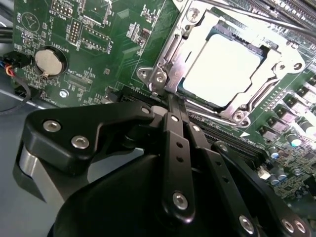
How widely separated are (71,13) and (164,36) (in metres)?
0.063

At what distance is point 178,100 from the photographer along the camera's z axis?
14.6cm

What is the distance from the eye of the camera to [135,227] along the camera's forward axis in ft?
0.188

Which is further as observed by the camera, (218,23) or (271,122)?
(271,122)

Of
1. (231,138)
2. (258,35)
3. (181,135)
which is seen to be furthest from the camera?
(231,138)

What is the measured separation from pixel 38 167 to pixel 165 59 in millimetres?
100

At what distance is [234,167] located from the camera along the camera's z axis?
0.341 feet

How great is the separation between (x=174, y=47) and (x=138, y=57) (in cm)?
2.7

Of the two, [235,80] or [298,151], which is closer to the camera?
[235,80]

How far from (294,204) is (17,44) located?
0.304 meters

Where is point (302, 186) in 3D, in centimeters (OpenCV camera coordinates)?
(15.2, 7.2, 20.3)

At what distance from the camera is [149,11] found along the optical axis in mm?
124

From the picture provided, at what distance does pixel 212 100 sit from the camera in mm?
146

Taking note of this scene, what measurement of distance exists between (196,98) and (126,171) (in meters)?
0.097

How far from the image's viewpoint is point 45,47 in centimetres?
13.9

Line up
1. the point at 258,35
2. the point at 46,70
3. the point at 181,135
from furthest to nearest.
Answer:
1. the point at 46,70
2. the point at 258,35
3. the point at 181,135

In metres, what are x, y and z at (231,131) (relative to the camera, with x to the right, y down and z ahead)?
(0.065, 0.012, 0.171)

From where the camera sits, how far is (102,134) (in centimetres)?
8.7

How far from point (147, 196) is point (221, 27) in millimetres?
108

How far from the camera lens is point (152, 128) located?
0.108 meters

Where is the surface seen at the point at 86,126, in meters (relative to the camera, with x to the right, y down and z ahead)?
(-0.029, 0.004, 0.079)

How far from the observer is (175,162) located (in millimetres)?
78

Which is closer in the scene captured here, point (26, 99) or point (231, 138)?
point (26, 99)
